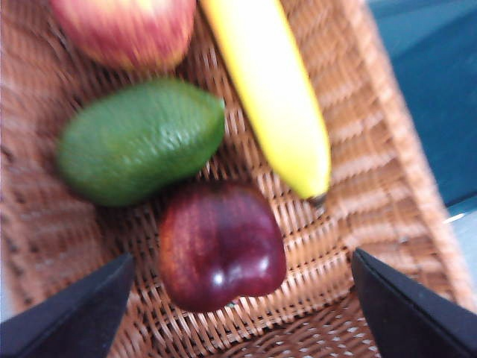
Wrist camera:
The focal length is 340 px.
Measuring horizontal pixel position from the image's left edge, is the banana farther from that edge than the apple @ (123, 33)?
yes
If someone named the wrong side of the banana for the apple from the camera's view, which side would a correction say: left or right?
left
